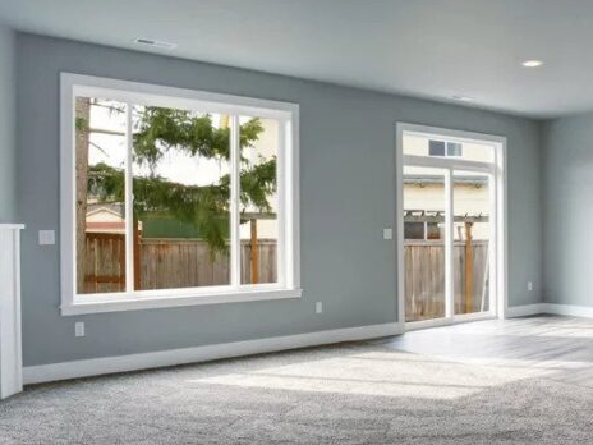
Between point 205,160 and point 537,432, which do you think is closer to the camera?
point 537,432

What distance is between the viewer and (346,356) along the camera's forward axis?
625cm

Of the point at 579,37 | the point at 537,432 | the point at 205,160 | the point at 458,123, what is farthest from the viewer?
the point at 458,123

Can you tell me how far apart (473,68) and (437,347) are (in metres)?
2.69

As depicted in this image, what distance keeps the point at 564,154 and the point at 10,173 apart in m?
6.78

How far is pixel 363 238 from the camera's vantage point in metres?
7.31

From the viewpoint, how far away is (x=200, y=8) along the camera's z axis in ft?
15.6

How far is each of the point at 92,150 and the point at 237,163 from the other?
4.36 feet

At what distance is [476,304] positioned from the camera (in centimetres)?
871

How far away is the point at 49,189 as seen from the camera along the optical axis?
5.54 meters

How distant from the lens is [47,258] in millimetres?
5519

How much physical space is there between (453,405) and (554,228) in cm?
545

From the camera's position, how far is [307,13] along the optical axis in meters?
4.82

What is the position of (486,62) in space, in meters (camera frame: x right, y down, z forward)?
(1.71, -1.44, 6.11)

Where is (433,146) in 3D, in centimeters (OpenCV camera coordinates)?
(165, -91, 820)

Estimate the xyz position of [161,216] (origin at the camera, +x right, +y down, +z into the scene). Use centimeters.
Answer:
(-116, -5, 623)

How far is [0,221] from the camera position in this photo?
521 cm

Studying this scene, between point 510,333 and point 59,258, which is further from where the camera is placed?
point 510,333

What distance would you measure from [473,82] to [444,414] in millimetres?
3917

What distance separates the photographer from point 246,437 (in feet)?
12.6

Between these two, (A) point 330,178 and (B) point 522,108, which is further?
(B) point 522,108

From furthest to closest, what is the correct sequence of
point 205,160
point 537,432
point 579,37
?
point 205,160 → point 579,37 → point 537,432

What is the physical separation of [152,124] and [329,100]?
6.08 ft
